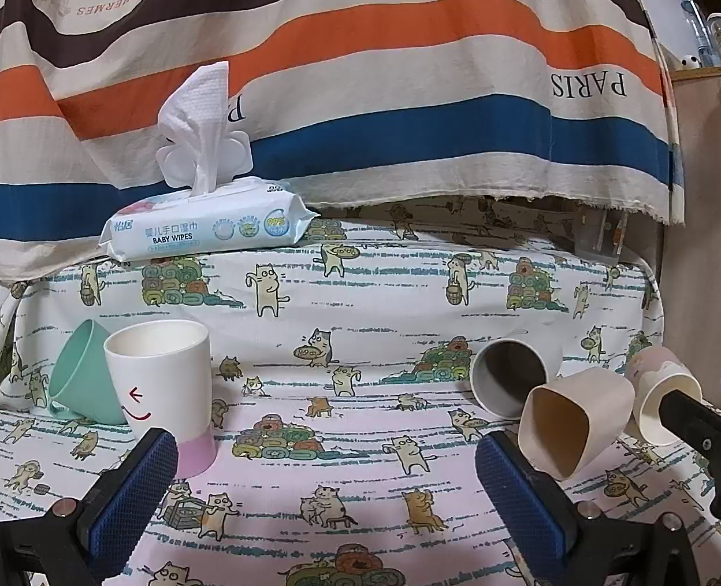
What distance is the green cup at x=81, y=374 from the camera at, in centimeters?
22.8 centimeters

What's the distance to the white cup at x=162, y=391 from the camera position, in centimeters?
19.3 centimeters

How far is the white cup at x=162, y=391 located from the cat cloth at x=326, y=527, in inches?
5.4 inches

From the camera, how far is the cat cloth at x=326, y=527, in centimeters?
18.8 centimeters

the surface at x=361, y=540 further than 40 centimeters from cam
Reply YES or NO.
NO

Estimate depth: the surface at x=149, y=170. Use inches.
14.2 inches

